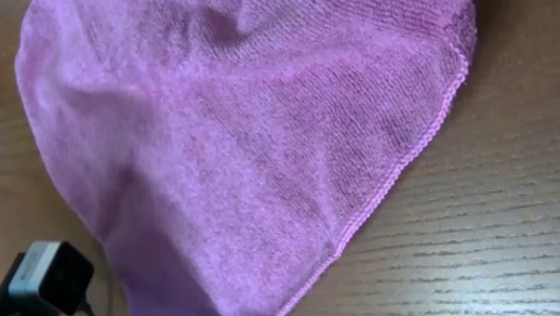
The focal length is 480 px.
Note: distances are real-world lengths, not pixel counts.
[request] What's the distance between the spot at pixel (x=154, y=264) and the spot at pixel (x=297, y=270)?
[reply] around 12.5 centimeters
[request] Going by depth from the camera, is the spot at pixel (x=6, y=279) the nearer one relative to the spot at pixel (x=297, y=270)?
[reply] no
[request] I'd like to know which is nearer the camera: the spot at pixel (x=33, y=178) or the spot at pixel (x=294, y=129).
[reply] the spot at pixel (x=294, y=129)
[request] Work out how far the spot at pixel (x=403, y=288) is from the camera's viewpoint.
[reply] around 21.2 centimeters
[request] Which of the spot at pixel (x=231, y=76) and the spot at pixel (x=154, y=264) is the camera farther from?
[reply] the spot at pixel (x=154, y=264)
